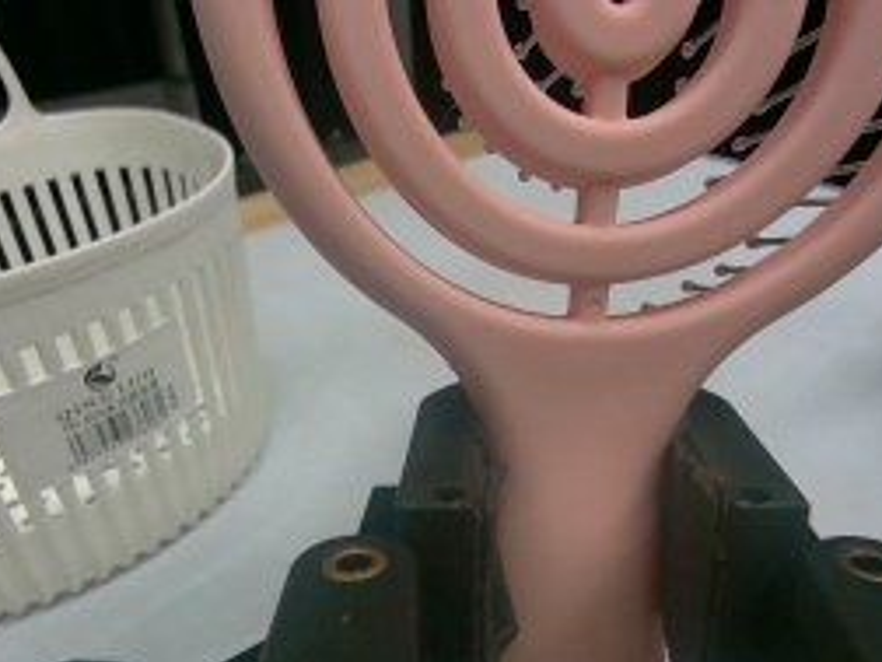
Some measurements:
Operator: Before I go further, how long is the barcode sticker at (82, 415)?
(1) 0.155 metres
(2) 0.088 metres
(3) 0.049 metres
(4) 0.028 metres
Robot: 3
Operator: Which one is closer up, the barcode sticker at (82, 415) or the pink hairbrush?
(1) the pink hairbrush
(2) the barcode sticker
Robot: 1
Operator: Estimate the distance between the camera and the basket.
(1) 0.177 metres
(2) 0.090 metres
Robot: 1
